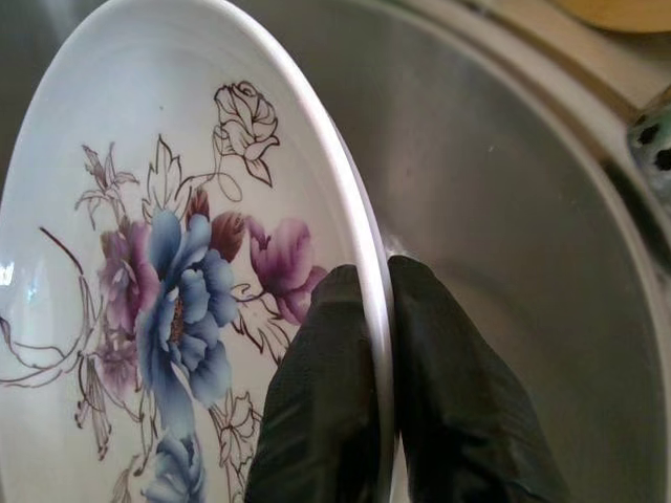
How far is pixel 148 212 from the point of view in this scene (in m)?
0.159

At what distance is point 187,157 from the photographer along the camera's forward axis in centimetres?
14.5

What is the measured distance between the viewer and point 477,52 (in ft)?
0.775

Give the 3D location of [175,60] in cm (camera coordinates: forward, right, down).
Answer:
(13.2, -5.0, -5.8)

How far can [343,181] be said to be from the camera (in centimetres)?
7.9

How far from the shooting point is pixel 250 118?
0.123m

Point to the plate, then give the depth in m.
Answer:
[157,263], 0.154 m

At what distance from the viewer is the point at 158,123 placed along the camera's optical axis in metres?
0.150

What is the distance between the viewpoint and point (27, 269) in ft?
0.616

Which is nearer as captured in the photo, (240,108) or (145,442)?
(240,108)

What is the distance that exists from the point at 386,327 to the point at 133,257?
0.127 meters

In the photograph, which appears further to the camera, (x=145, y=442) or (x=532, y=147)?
(x=532, y=147)

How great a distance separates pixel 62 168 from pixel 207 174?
0.265 ft

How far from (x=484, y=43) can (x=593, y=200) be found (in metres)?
0.116

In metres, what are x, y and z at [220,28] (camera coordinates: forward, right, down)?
(0.107, -0.029, -0.055)

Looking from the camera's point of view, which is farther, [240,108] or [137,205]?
[137,205]

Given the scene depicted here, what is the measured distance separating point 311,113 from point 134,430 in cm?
14.6

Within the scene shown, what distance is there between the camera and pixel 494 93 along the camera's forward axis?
22.3 cm
